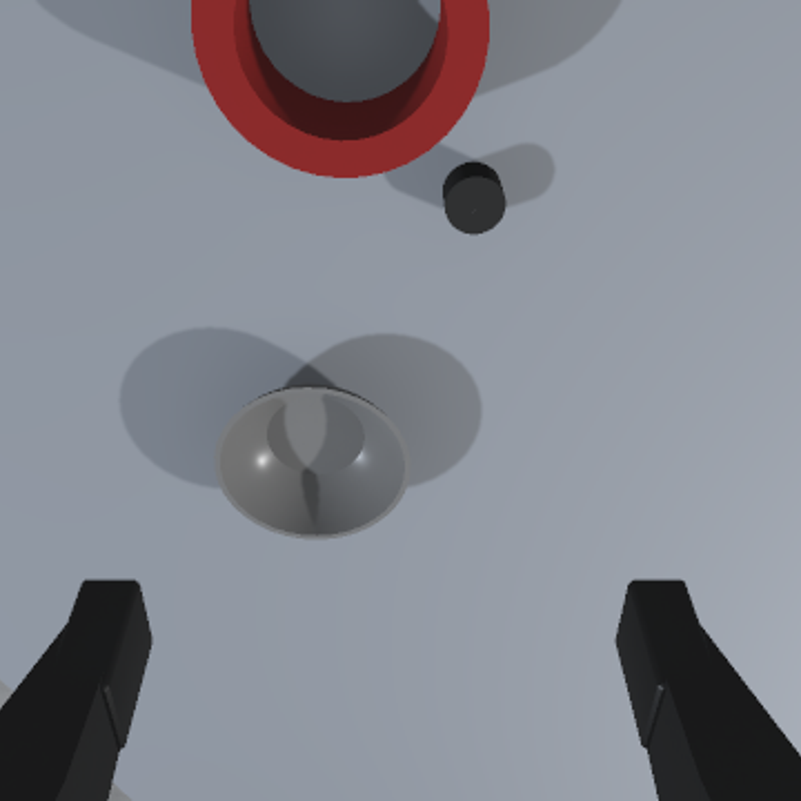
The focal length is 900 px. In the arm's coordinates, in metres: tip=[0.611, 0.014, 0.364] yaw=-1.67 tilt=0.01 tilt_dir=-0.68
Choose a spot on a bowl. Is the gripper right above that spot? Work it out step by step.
Bowl: pixel (312, 461)
Where the gripper would land: (381, 85)
Gap right in the picture: about -0.037 m
Gap up in the picture: about -0.200 m
Picture right, in the arm's axes = (cos(yaw), sin(yaw)) = (cos(-1.67), sin(-1.67)) = (-0.099, -0.995)
Picture up, in the arm's axes = (-sin(yaw), cos(yaw)) = (0.995, -0.099)
Move = gap right * picture right + gap up * picture up = -0.037 * (-0.099, -0.995) + (-0.200) * (0.995, -0.099) = (-0.195, 0.057) m
New position = tip + move = (0.611, 0.014) + (-0.195, 0.057) = (0.416, 0.071) m
Length of the move = sqrt((-0.195)^2 + 0.057^2) = 0.203 m
Lined up (within 0.02 m)? 0.203 >= 0.02, so no
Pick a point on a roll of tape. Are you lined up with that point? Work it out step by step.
Roll of tape: pixel (334, 123)
Where the gripper would land: (381, 85)
Gap right in the picture: about -0.018 m
Gap up in the picture: about -0.007 m
Picture right, in the arm's axes = (cos(yaw), sin(yaw)) = (cos(-1.67), sin(-1.67)) = (-0.099, -0.995)
Picture up, in the arm's axes = (-sin(yaw), cos(yaw)) = (0.995, -0.099)
Move = gap right * picture right + gap up * picture up = -0.018 * (-0.099, -0.995) + (-0.007) * (0.995, -0.099) = (-0.005, 0.019) m
New position = tip + move = (0.611, 0.014) + (-0.005, 0.019) = (0.606, 0.033) m
Length of the move = sqrt((-0.005)^2 + 0.019^2) = 0.01965 m
Lined up (within 0.02 m)? 0.01965 < 0.02, so yes
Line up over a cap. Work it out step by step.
Cap: pixel (472, 199)
Where the gripper would land: (381, 85)
Gap right in the picture: about 0.039 m
Gap up in the picture: about -0.043 m
Picture right, in the arm's axes = (cos(yaw), sin(yaw)) = (cos(-1.67), sin(-1.67)) = (-0.099, -0.995)
Picture up, in the arm's axes = (-sin(yaw), cos(yaw)) = (0.995, -0.099)
Move = gap right * picture right + gap up * picture up = 0.039 * (-0.099, -0.995) + (-0.043) * (0.995, -0.099) = (-0.047, -0.035) m
New position = tip + move = (0.611, 0.014) + (-0.047, -0.035) = (0.564, -0.021) m
Length of the move = sqrt((-0.047)^2 + (-0.035)^2) = 0.059 m
Lined up to begin with (within 0.02 m)? 0.059 >= 0.02, so no
